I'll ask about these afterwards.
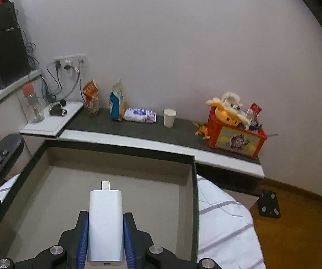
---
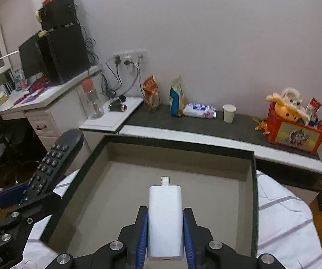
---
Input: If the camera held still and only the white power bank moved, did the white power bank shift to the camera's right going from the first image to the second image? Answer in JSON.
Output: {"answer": "yes"}
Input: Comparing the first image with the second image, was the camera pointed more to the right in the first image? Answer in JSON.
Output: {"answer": "yes"}
